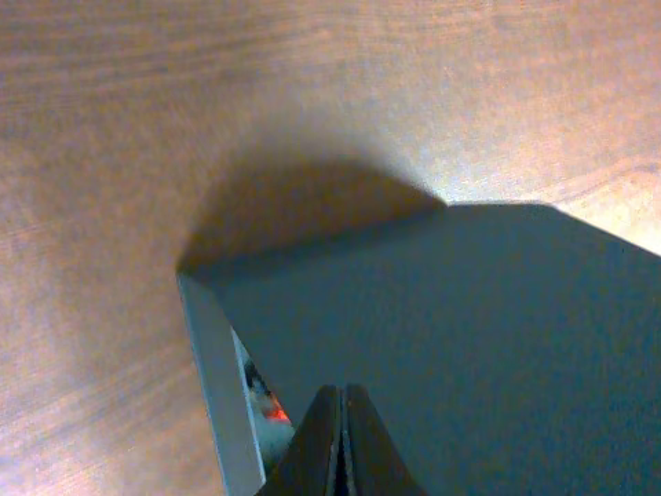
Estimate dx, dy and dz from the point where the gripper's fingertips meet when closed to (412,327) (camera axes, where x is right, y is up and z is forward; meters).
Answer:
(0.029, 0.004, 0.075)

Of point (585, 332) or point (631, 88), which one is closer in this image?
point (585, 332)

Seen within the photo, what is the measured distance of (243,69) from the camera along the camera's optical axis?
0.827ft

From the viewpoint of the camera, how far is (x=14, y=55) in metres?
0.203

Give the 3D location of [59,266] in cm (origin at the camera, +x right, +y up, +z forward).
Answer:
(-13.1, -0.9, 22.0)

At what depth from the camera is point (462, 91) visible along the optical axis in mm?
331

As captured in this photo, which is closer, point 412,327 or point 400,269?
point 412,327

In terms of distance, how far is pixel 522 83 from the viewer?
0.362 metres

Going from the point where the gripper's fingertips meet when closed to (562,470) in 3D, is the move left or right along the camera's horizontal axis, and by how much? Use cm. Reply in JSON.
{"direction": "right", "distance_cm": 5.7}

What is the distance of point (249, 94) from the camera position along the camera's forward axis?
25.6 centimetres

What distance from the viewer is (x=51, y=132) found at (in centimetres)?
21.3

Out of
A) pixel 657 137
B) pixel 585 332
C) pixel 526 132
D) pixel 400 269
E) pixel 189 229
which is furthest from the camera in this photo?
pixel 657 137

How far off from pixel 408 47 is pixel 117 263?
0.753 ft

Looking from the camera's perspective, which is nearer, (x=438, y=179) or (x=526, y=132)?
(x=438, y=179)

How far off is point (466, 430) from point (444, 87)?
0.870 feet

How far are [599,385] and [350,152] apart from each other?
199 millimetres

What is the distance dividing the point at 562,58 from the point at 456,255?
10.66 inches

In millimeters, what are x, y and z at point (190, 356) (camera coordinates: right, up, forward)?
(-79, -61, 254)

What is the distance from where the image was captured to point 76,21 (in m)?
0.213

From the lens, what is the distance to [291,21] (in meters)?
0.263

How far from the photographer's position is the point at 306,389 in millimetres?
138

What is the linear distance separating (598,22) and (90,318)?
477mm

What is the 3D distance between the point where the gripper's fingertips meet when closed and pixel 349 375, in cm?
5.0

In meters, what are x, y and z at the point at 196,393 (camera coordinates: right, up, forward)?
(-0.077, -0.083, 0.258)

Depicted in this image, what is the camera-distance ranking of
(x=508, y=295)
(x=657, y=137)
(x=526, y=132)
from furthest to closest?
(x=657, y=137) > (x=526, y=132) > (x=508, y=295)

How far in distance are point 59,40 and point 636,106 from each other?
50.4cm

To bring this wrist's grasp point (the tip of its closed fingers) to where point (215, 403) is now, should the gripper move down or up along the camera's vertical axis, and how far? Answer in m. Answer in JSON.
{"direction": "down", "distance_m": 0.054}
